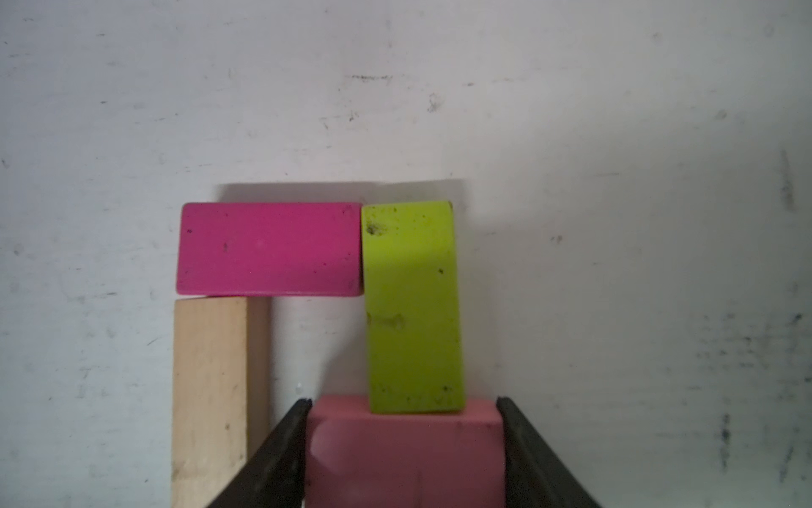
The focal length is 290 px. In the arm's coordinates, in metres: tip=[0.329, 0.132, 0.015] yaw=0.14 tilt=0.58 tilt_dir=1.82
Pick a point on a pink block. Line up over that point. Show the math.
Pink block: pixel (404, 449)
Going straight down, the gripper lands at: (405, 413)
Error right in the image: about 0.000 m
Error up in the image: about -0.004 m
Image right, in the arm's axes = (cos(yaw), sin(yaw)) = (cos(0.14), sin(0.14)) = (0.990, 0.140)
Image up, in the arm's axes = (-sin(yaw), cos(yaw)) = (-0.140, 0.990)
Move = error right * image right + error up * image up = 0.000 * (0.990, 0.140) + (-0.004) * (-0.140, 0.990) = (0.001, -0.004) m
Target = tip + move = (0.329, 0.132) + (0.001, -0.004) = (0.330, 0.128) m
Distance to move = sqrt(0.001^2 + (-0.004)^2) = 0.004 m
Lined up before the move (within 0.02 m)? 0.004 < 0.02, so yes
